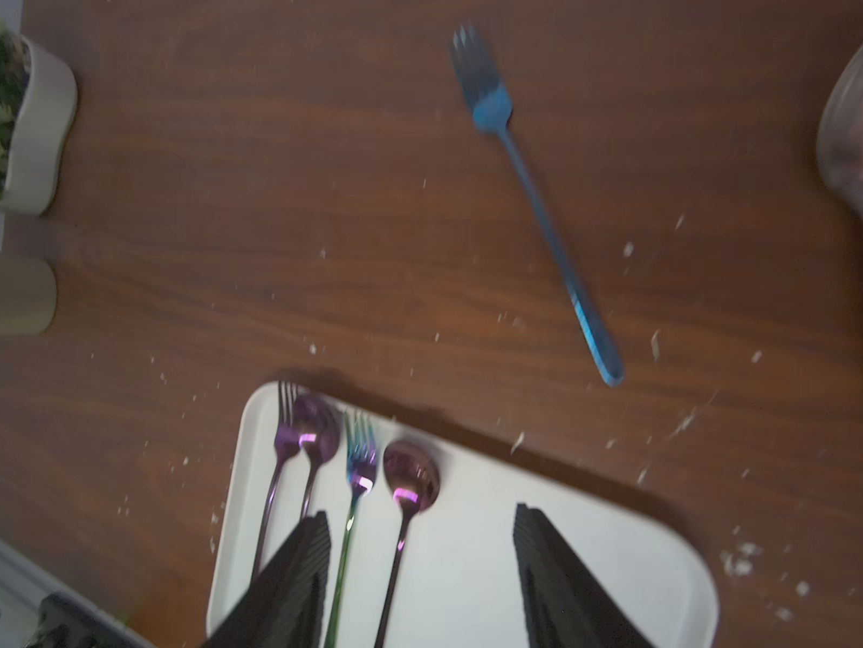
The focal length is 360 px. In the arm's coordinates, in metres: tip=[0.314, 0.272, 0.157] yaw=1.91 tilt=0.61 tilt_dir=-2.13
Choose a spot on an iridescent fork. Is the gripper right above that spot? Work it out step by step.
Iridescent fork: pixel (362, 455)
Spot straight below the gripper: (494, 416)
Offset right in the image ≈ -0.088 m
Offset up in the image ≈ -0.032 m
Image right, in the arm's axes = (cos(yaw), sin(yaw)) = (cos(1.91), sin(1.91)) = (-0.333, 0.943)
Image up, in the arm's axes = (-sin(yaw), cos(yaw)) = (-0.943, -0.333)
Move = offset right * image right + offset up * image up = -0.088 * (-0.333, 0.943) + (-0.032) * (-0.943, -0.333) = (0.059, -0.072) m
Target = tip + move = (0.314, 0.272) + (0.059, -0.072) = (0.373, 0.200) m
Distance to move = sqrt(0.059^2 + (-0.072)^2) = 0.093 m
Lined up (within 0.02 m)? 0.093 >= 0.02, so no
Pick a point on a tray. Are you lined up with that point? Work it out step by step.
Tray: pixel (459, 597)
Spot straight below the gripper: (494, 416)
Offset right in the image ≈ -0.021 m
Offset up in the image ≈ -0.107 m
Image right, in the arm's axes = (cos(yaw), sin(yaw)) = (cos(1.91), sin(1.91)) = (-0.333, 0.943)
Image up, in the arm's axes = (-sin(yaw), cos(yaw)) = (-0.943, -0.333)
Move = offset right * image right + offset up * image up = -0.021 * (-0.333, 0.943) + (-0.107) * (-0.943, -0.333) = (0.108, 0.016) m
Target = tip + move = (0.314, 0.272) + (0.108, 0.016) = (0.422, 0.288) m
Distance to move = sqrt(0.108^2 + 0.016^2) = 0.109 m
Lined up (within 0.02 m)? 0.109 >= 0.02, so no
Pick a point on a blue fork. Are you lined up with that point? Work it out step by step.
Blue fork: pixel (477, 75)
Spot straight below the gripper: (494, 416)
Offset right in the image ≈ -0.011 m
Offset up in the image ≈ 0.196 m
Image right, in the arm's axes = (cos(yaw), sin(yaw)) = (cos(1.91), sin(1.91)) = (-0.333, 0.943)
Image up, in the arm's axes = (-sin(yaw), cos(yaw)) = (-0.943, -0.333)
Move = offset right * image right + offset up * image up = -0.011 * (-0.333, 0.943) + 0.196 * (-0.943, -0.333) = (-0.181, -0.076) m
Target = tip + move = (0.314, 0.272) + (-0.181, -0.076) = (0.133, 0.196) m
Distance to move = sqrt((-0.181)^2 + (-0.076)^2) = 0.196 m
Lined up (within 0.02 m)? 0.196 >= 0.02, so no
